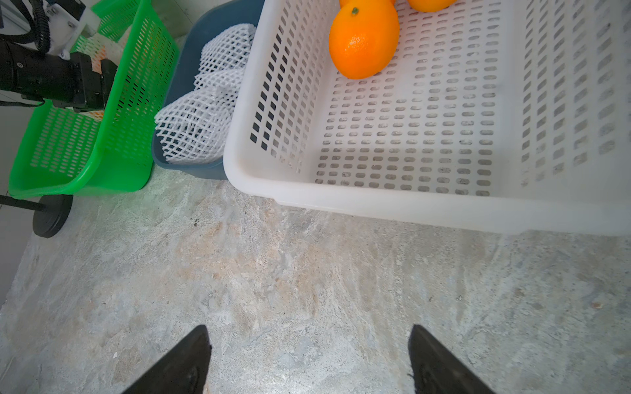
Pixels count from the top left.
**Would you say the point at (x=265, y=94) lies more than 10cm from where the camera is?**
Yes.

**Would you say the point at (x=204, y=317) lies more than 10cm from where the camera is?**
Yes.

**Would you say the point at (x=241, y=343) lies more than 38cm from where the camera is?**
No.

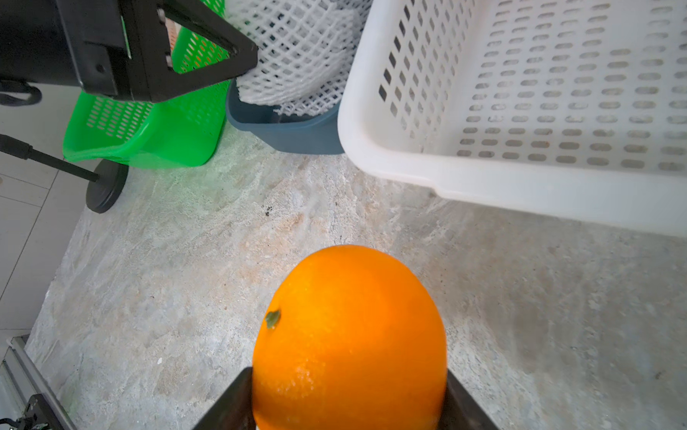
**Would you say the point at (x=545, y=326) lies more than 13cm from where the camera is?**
Yes.

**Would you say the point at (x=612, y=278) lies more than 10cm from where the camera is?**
Yes.

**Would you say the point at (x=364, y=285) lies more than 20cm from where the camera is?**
No.

